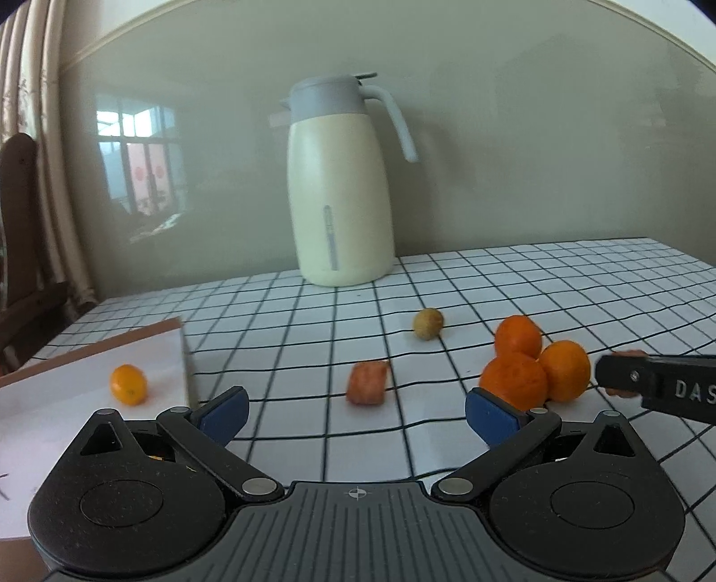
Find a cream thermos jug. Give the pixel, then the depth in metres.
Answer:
(338,202), 0.375 metres

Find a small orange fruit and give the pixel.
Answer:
(129,384)

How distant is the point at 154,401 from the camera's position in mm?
226

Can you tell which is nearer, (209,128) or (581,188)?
(209,128)

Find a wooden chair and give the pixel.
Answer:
[18, 251]

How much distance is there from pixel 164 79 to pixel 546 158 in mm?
686

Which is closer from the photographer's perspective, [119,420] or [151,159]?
[119,420]

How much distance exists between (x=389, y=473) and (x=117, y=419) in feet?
0.436

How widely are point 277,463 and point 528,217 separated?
547 mm

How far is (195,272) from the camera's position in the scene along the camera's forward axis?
1.786 ft

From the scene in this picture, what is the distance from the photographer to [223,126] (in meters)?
0.453

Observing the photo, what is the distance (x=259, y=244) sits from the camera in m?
0.530

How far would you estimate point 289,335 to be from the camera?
1.048 ft

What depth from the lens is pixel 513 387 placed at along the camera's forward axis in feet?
0.545

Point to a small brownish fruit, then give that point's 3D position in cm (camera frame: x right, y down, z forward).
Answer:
(428, 323), at (5.8, 1.1, 27.1)

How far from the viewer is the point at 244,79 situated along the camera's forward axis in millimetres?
423

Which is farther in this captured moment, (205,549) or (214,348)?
(214,348)

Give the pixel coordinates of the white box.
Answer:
(178,360)

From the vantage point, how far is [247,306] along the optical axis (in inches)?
15.65

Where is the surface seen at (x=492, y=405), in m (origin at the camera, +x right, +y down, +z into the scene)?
(0.049, 0.035, 0.113)

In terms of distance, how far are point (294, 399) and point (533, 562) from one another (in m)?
0.206

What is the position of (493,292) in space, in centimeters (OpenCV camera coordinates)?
(15.1, -1.9, 35.2)
